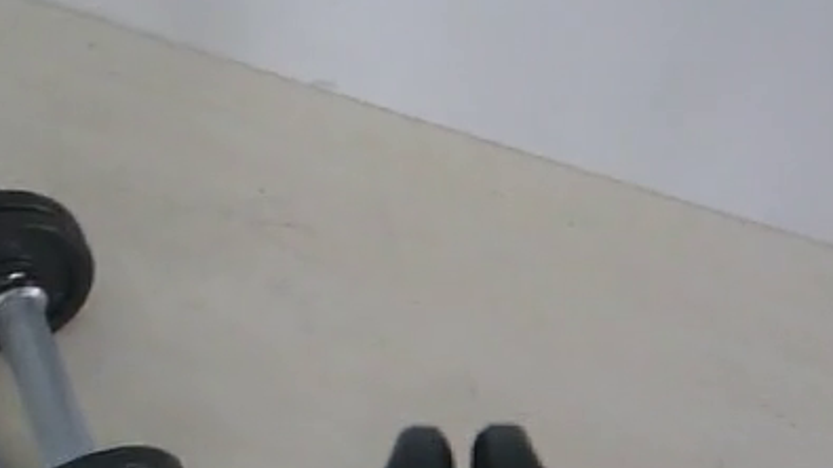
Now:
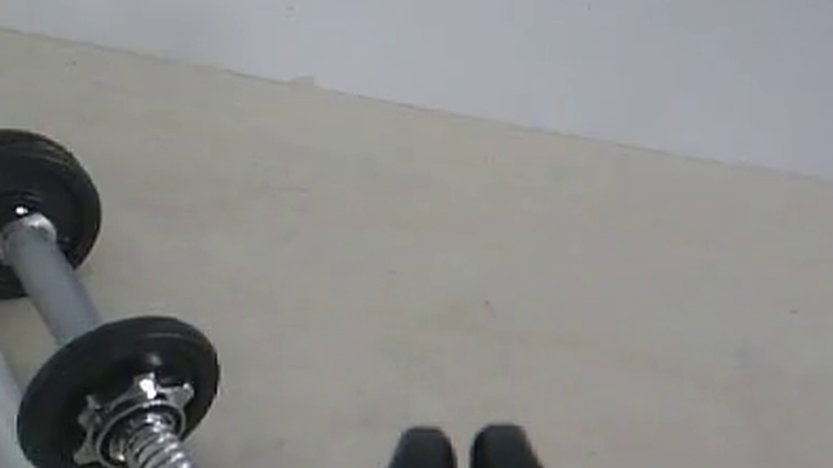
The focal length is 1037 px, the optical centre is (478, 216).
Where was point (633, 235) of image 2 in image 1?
[633, 309]
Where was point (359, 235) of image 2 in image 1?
[355, 289]
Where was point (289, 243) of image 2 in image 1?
[284, 296]
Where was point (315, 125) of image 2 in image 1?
[327, 144]
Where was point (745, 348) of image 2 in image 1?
[723, 462]
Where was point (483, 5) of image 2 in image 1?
[510, 48]
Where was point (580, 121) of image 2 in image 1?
[599, 167]
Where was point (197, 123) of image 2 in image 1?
[207, 135]
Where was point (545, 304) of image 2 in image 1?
[530, 391]
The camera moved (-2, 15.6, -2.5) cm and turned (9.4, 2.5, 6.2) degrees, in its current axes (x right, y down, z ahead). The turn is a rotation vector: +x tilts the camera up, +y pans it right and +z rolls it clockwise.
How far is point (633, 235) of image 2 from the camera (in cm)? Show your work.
Match in image 1: (633, 309)
Lens distortion: small
Corrected for the turn = (633, 309) rotated by (-9.4, -2.5, -6.2) degrees = (609, 468)
Disparity in y = 468 - 235 = 233 px
Pixels from centre = 468 - 216 = 252 px
Depth = (focal length * move down - pixels from centre * move ahead) / disparity = (1037 * 15.6 - 252 * (-2.5)) / 233 = (16177.2 - (-630)) / 233 = 16807.2 / 233 = 72.1 cm
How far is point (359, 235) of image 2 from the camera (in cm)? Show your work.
Match in image 1: (355, 289)
Lens distortion: small
Corrected for the turn = (355, 289) rotated by (-9.4, -2.5, -6.2) degrees = (323, 480)
Disparity in y = 480 - 235 = 245 px
Pixels from centre = 480 - 216 = 264 px
Depth = (focal length * move down - pixels from centre * move ahead) / disparity = (1037 * 15.6 - 264 * (-2.5)) / 245 = (16177.2 - (-660)) / 245 = 16837.2 / 245 = 68.7 cm
